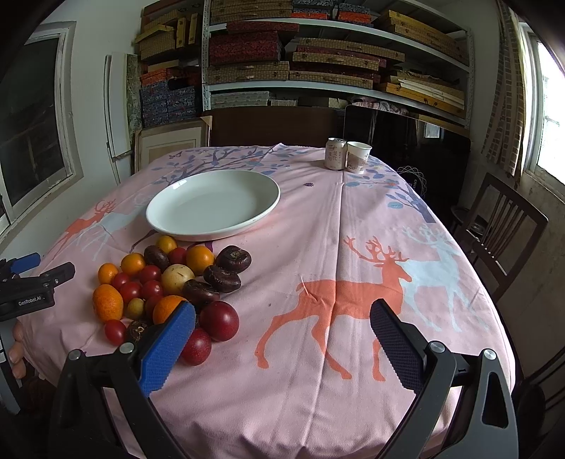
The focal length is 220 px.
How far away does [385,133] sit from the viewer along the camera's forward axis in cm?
112.1

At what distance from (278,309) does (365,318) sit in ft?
0.328

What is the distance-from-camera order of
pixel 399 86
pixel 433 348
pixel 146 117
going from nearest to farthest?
1. pixel 433 348
2. pixel 399 86
3. pixel 146 117

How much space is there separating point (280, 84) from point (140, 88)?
1168mm

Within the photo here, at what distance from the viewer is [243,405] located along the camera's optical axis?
13.8 centimetres

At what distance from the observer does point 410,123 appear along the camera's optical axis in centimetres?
105.6

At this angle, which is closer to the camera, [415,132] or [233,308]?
[233,308]

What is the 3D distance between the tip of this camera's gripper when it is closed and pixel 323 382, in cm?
10.0

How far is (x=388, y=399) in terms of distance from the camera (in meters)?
0.140

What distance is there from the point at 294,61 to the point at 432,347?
148.7cm

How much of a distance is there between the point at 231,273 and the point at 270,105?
132.2 centimetres

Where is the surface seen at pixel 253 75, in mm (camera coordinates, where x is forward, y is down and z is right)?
(1070, -1041, -191)

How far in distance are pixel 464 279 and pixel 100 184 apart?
1.829m

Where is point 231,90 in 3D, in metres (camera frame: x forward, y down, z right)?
(1.189, -1.018, -0.359)

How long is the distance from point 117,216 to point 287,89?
1.345 metres

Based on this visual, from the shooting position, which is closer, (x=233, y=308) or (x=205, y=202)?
(x=233, y=308)

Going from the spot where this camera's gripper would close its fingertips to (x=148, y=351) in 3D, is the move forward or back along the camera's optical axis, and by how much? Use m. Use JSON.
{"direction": "back", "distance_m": 0.067}

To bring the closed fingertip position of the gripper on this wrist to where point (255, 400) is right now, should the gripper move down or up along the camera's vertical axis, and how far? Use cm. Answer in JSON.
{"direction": "down", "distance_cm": 9.6}

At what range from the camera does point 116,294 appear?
191 millimetres

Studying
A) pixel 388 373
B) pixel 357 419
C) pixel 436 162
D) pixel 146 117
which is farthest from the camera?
pixel 146 117

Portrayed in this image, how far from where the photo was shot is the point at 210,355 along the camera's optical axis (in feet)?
0.594

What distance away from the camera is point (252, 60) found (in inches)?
38.40

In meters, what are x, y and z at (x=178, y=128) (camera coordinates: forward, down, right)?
(1.242, -0.787, -0.740)

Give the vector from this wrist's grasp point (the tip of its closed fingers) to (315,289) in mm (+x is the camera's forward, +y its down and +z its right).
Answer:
(130, 23, 38)

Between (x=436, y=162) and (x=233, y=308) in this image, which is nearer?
(x=233, y=308)

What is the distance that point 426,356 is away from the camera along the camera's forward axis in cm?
6.1

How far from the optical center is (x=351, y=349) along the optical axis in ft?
0.624
